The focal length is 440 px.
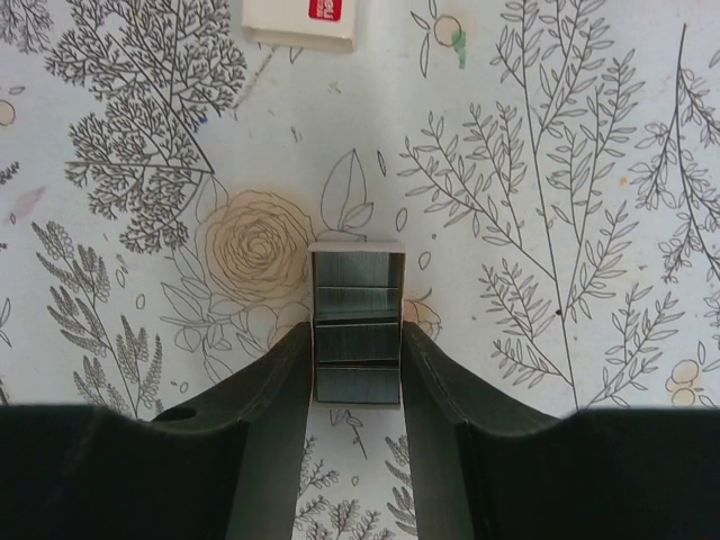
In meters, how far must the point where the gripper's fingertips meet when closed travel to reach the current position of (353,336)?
0.011

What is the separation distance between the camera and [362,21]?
0.129 m

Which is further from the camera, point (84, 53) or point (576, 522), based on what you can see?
point (84, 53)

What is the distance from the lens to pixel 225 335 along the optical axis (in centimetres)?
15.4

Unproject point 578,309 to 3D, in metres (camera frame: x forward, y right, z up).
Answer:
(0.149, 0.074, -0.012)

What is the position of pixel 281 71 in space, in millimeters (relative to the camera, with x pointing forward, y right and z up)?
(133, -24, 61)

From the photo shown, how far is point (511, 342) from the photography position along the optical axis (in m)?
0.152

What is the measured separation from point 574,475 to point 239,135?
13.1 cm

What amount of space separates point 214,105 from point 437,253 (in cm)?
8.4

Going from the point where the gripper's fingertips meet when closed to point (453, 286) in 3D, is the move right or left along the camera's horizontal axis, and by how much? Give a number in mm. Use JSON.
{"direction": "right", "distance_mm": 33}

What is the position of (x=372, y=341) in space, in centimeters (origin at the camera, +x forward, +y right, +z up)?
(13.9, 0.4, -2.1)

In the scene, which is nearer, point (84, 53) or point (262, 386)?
point (262, 386)

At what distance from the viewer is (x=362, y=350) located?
0.139m

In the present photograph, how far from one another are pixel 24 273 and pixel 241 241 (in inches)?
3.04

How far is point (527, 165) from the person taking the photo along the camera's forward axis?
0.138 metres

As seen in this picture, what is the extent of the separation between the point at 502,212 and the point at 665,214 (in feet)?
0.173

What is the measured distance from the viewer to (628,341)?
151 mm

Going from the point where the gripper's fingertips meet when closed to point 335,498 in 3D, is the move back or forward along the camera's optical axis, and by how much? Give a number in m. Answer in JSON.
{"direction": "forward", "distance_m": 0.020}

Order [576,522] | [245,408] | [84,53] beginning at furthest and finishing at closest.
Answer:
[84,53], [245,408], [576,522]

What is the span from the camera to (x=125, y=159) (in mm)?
140

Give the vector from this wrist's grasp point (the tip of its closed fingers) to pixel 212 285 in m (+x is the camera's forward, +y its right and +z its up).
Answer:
(0.000, -0.049, 0.016)

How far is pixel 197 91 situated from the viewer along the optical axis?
0.442ft

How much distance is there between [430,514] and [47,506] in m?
0.070

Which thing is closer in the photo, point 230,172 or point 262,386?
point 262,386

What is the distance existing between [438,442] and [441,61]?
0.357 feet

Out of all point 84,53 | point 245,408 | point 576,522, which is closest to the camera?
point 576,522

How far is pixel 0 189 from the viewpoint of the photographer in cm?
14.3
